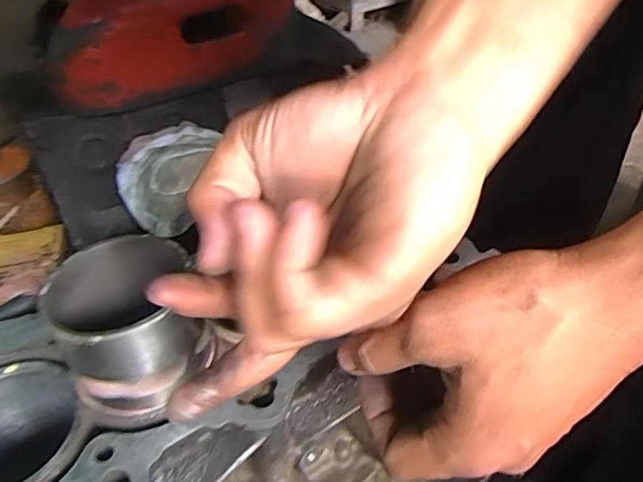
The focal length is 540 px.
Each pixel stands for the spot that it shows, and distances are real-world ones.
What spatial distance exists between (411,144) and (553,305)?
72 millimetres

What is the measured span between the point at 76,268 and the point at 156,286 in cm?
12.8

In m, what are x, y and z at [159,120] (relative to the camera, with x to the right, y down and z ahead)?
(-0.191, -0.142, 0.630)

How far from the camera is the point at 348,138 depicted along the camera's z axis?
0.19 m

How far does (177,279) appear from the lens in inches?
7.95

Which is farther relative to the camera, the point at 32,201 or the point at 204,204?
the point at 32,201

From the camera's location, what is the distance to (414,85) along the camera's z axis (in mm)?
186

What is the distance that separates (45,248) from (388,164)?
50.3 centimetres

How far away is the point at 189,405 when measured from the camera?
230mm

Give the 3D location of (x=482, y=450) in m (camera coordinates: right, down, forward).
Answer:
(0.059, 0.077, 0.197)

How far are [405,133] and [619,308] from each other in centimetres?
9.0

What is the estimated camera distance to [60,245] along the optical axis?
0.57 metres

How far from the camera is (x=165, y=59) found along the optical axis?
58.0 centimetres

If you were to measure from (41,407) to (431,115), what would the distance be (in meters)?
0.31

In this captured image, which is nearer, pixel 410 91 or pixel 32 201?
pixel 410 91

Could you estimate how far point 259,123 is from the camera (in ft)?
0.65

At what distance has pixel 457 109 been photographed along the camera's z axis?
18.0cm

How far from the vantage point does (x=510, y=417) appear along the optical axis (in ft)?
0.62

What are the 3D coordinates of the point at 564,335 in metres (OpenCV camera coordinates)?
(0.081, 0.032, 0.181)

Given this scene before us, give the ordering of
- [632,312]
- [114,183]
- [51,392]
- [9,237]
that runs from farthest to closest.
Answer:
[114,183], [9,237], [51,392], [632,312]

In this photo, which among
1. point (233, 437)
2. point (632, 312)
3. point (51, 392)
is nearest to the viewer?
point (632, 312)

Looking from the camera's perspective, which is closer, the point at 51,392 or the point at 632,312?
the point at 632,312

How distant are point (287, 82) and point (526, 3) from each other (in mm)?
514
